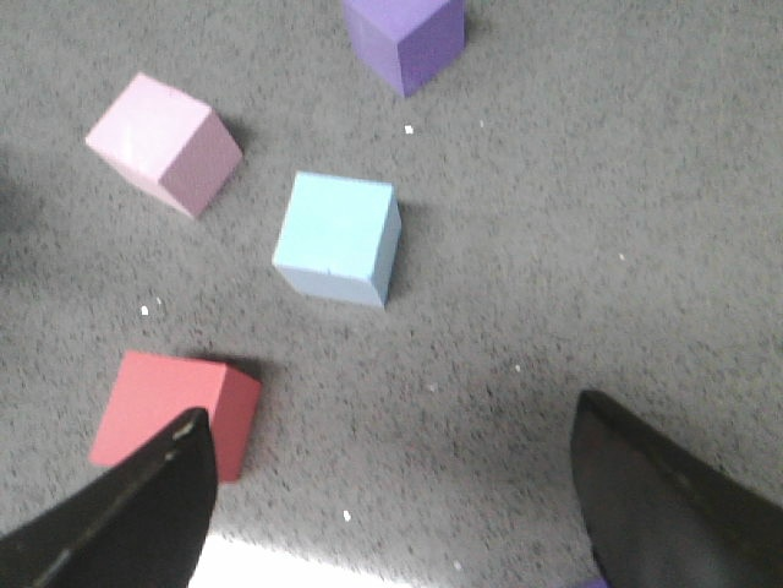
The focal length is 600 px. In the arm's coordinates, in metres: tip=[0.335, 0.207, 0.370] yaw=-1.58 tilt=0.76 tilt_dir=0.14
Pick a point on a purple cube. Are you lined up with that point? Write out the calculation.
Purple cube: pixel (406, 39)
Going straight down, the gripper lands at: (465, 499)
Gap right in the picture ≈ -0.016 m
Gap up in the picture ≈ 0.275 m
Picture right, in the arm's axes = (cos(yaw), sin(yaw)) = (cos(-1.58), sin(-1.58)) = (-0.009, -1.000)
Picture up, in the arm's axes = (-sin(yaw), cos(yaw)) = (1.000, -0.009)
Move = gap right × picture right + gap up × picture up = -0.016 × (-0.009, -1.000) + 0.275 × (1.000, -0.009) = (0.275, 0.014) m
New position = tip + move = (0.335, 0.207) + (0.275, 0.014) = (0.610, 0.221) m
Length of the move = √(0.275² + 0.014²) = 0.275 m
Lined up (within 0.02 m)? 0.275 ≥ 0.02, so no
